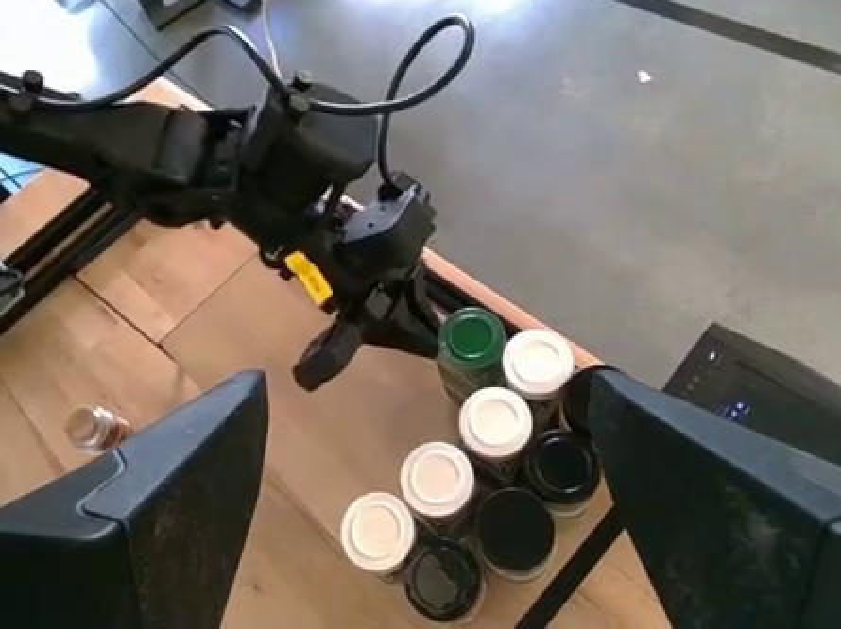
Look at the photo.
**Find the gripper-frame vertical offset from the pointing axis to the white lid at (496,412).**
Approximately 6 inches down.

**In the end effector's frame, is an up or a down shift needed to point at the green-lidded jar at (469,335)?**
It's down in the gripper's frame.

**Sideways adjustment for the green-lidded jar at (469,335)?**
2 inches to the right, approximately.

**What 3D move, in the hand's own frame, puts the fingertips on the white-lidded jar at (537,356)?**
You'd move 4 inches to the right, 5 inches down and 10 inches forward.

